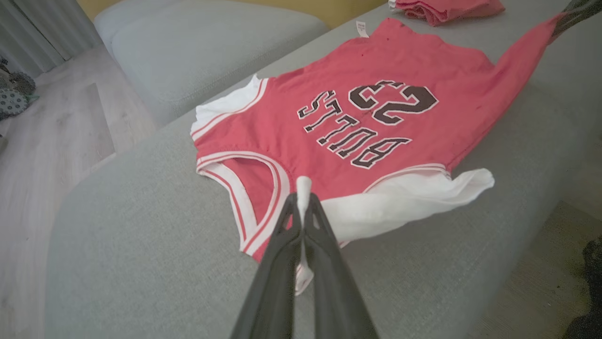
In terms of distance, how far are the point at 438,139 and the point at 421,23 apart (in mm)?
337

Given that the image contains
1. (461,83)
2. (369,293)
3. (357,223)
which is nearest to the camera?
(357,223)

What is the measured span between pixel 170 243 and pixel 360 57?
0.399 m

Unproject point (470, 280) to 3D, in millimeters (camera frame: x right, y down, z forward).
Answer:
(157, 93, 207)

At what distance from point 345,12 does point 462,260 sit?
2.518ft

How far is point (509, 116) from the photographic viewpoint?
28.2cm

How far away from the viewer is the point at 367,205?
0.130 m

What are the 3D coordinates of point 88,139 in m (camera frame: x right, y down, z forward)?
(-1.149, -0.220, 1.204)

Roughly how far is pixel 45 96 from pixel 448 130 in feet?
9.545

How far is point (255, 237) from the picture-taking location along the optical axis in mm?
232

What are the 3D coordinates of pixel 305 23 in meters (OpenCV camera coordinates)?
(0.015, -0.478, 0.691)

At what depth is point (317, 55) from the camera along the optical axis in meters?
0.447

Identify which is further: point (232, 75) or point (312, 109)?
point (232, 75)

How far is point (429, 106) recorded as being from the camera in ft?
0.950

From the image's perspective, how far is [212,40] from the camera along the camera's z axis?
66.5 centimetres

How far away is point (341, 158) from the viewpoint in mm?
271

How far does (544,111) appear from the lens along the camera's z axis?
0.936ft

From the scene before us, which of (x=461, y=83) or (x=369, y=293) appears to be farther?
(x=461, y=83)

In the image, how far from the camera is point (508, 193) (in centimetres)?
23.9

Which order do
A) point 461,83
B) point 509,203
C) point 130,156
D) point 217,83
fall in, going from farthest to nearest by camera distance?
point 217,83
point 130,156
point 461,83
point 509,203

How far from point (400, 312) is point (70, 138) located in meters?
1.798

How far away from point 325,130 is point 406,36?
10.61 inches

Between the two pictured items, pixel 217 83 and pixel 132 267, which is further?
pixel 217 83
